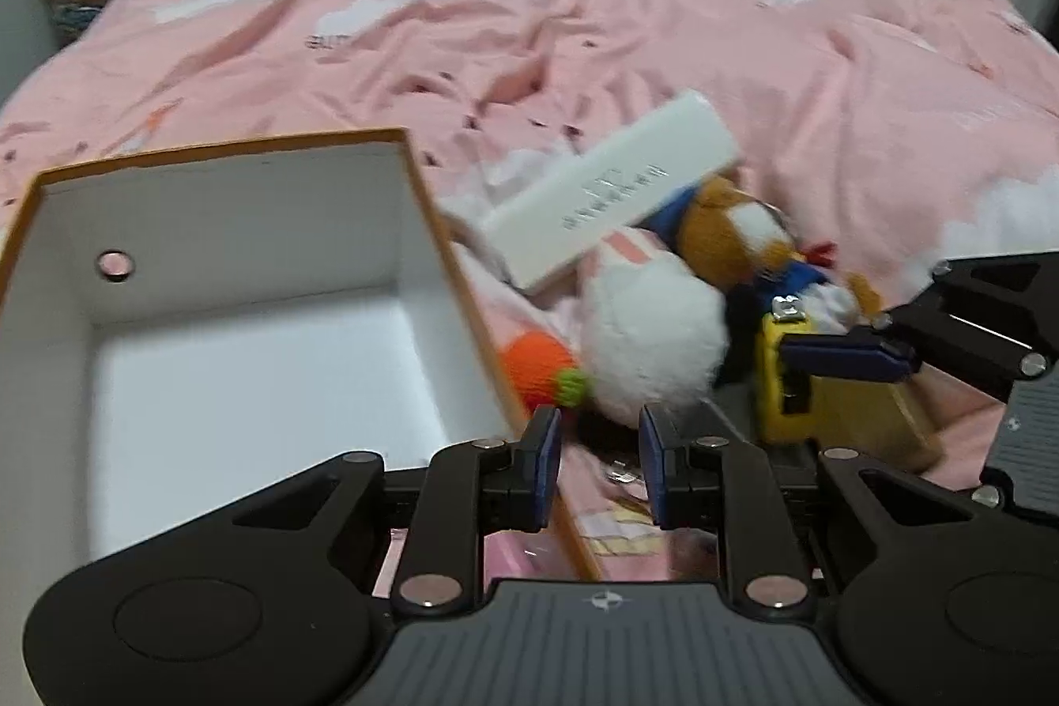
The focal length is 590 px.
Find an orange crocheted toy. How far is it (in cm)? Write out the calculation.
Location: (537, 371)
Endpoints: (523, 333), (560, 407)
Apparent size = √((560 − 523)² + (407 − 333)²) = 83 px
Actual size ≈ 4.1 cm
Depth = focal length × actual size ÷ apparent size = 590 × 4.1 ÷ 83 = 29.1 cm
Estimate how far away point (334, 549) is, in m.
0.066
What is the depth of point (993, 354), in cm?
16.3
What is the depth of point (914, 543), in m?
0.063
